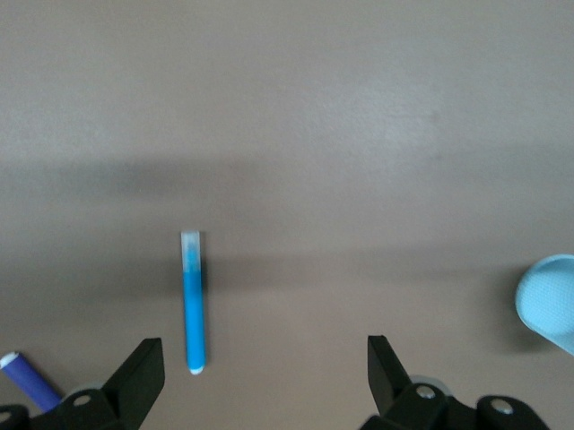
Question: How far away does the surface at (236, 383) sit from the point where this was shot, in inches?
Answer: The depth is 13.2 inches.

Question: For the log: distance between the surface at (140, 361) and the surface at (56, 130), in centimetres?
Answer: About 24.3 centimetres apart.

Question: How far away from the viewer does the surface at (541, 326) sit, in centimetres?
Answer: Depth: 32.9 centimetres.

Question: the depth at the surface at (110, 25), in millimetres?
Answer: 271 millimetres.

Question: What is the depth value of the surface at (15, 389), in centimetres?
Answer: It's 32.4 centimetres away.

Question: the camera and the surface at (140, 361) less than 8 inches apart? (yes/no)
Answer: Yes

